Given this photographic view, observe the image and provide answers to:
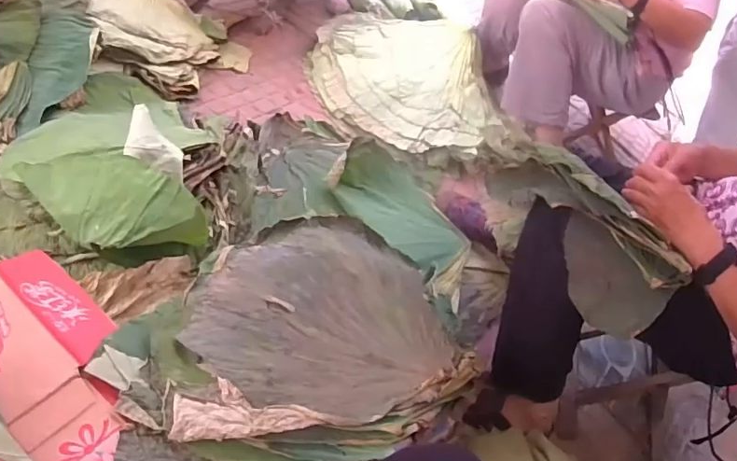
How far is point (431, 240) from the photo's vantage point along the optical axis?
3.591 feet

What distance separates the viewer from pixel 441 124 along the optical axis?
1315mm

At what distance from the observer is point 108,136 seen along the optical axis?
0.899m

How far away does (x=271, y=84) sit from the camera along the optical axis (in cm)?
134.6

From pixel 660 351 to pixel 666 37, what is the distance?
2.754 ft

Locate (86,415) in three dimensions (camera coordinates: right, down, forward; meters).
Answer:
(-0.274, 0.193, 0.506)

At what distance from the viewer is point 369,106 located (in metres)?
1.312

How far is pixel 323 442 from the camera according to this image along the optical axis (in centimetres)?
56.8

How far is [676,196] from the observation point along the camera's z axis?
652 millimetres

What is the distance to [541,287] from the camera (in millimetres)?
766

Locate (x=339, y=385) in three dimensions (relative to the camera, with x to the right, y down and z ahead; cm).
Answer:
(-2.7, 16.6, 60.2)

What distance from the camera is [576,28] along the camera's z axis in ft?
3.918

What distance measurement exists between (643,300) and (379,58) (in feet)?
3.046

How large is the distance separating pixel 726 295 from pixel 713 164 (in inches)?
11.94

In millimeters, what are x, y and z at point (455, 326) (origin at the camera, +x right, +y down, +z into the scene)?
(157, 167, 994)
